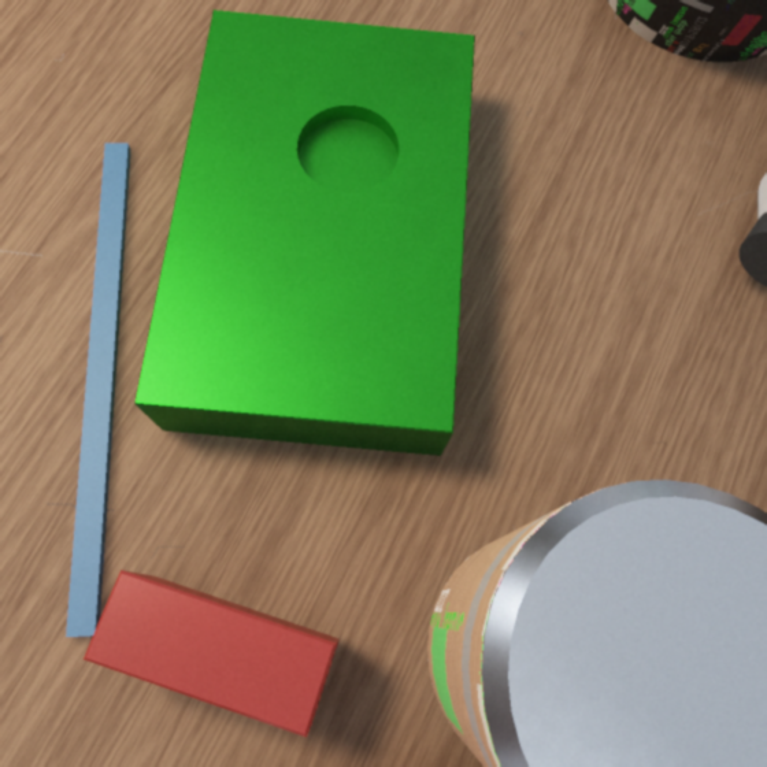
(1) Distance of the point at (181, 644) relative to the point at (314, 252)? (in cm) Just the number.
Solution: 12.5
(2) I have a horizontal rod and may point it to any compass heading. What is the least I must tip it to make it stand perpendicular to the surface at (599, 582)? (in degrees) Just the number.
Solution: 90
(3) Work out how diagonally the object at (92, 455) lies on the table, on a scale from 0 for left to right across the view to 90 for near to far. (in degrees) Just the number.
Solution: 87
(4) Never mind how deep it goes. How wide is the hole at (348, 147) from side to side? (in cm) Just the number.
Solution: 3.6
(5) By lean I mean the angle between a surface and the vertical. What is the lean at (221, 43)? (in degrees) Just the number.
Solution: 90
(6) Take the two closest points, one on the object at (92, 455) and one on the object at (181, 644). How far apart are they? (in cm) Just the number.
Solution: 1.0
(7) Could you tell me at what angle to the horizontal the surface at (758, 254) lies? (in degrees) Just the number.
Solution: 90
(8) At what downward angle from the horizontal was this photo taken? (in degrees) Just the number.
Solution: 72
